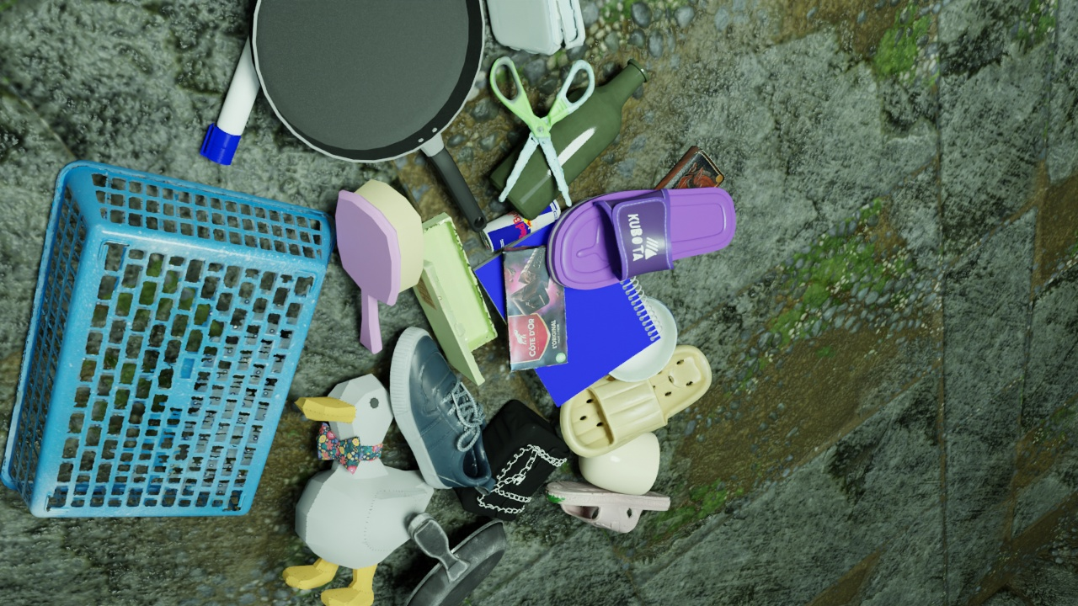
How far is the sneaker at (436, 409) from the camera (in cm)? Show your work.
Edge pixels: (406, 328), (484, 492)
Actual size across the line of sight ≈ 21.9 cm
Size in pixels = √((484 - 406)² + (492 - 328)²) = 182 px
Focal length ≈ 770 px
Distance = focal length · actual size / size in pixels = 770 · 21.9 / 182 = 92.7 cm
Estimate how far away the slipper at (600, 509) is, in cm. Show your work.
Edge pixels: (546, 492), (668, 509)
Actual size across the line of sight ≈ 19.0 cm
Size in pixels = √((668 - 546)² + (509 - 492)²) = 123 px
Distance = focal length · actual size / size in pixels = 770 · 19.0 / 123 = 118.9 cm
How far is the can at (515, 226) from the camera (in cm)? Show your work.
Edge pixels: (483, 242), (558, 204)
Actual size across the line of sight ≈ 9.8 cm
Size in pixels = √((558 - 483)² + (242 - 204)²) = 84 px
Distance = focal length · actual size / size in pixels = 770 · 9.8 / 84 = 89.8 cm
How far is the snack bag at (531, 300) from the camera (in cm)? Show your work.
Edge pixels: (531, 247), (539, 367)
Actual size across the line of sight ≈ 14.5 cm
Size in pixels = √((539 - 531)² + (367 - 247)²) = 120 px
Distance = focal length · actual size / size in pixels = 770 · 14.5 / 120 = 93.0 cm
